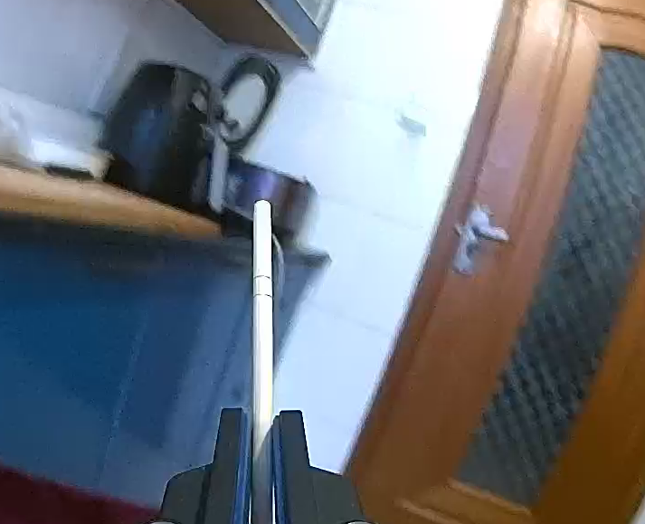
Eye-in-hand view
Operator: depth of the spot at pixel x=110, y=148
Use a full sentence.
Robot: The scene depth at the spot at pixel x=110, y=148 is 3.5 feet.
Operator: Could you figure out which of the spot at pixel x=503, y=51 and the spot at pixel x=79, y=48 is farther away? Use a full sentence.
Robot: Between the spot at pixel x=503, y=51 and the spot at pixel x=79, y=48, the more distant from the lens is the spot at pixel x=503, y=51.
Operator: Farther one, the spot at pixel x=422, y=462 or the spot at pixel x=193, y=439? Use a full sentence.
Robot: Out of the spot at pixel x=422, y=462 and the spot at pixel x=193, y=439, the one further from the camera is the spot at pixel x=422, y=462.
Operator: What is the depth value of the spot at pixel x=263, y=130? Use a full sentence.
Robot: Measured from the camera, the spot at pixel x=263, y=130 is 5.3 feet away.
